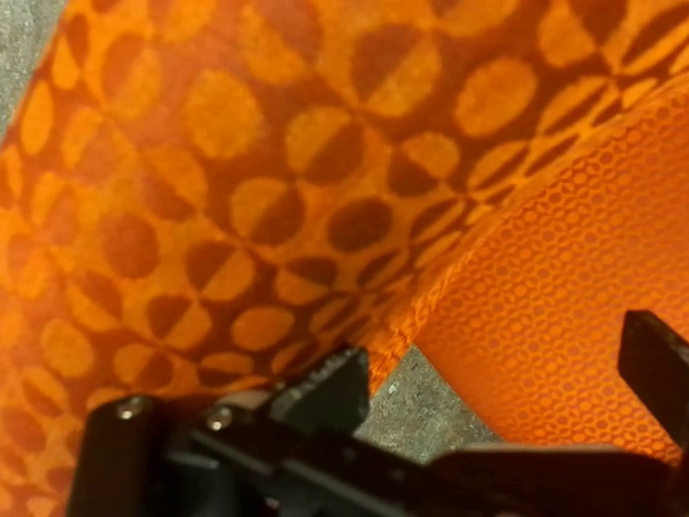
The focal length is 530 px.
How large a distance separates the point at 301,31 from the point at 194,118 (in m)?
0.023

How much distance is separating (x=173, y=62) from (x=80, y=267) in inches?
1.75

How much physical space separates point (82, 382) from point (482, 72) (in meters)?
0.101

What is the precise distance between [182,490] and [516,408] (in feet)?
1.866

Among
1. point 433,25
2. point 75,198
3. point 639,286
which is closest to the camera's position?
point 433,25

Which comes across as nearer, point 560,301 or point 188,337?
point 188,337

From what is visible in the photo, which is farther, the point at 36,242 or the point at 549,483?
the point at 36,242

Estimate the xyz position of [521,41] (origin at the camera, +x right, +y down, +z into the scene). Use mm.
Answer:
(27, -33, 79)

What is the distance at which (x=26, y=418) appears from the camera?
0.125 metres

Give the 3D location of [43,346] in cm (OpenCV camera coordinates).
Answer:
(-6.3, 1.8, 11.5)

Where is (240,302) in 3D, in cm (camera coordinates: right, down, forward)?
(-2.0, 0.9, 10.5)

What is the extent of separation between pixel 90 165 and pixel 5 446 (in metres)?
0.079

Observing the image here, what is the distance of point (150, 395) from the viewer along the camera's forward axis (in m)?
0.111

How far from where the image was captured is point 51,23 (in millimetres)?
1065

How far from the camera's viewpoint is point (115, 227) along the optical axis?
99 mm

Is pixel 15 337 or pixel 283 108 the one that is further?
pixel 15 337

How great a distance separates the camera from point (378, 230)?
3.86 inches

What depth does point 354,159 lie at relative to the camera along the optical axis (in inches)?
3.49

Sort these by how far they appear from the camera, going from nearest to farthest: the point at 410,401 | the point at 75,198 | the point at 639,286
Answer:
the point at 75,198 → the point at 639,286 → the point at 410,401

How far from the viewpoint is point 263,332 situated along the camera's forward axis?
0.361 feet

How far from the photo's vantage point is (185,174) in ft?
0.304

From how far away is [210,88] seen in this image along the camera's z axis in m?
0.087

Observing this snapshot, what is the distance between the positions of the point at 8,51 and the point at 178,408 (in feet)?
4.169
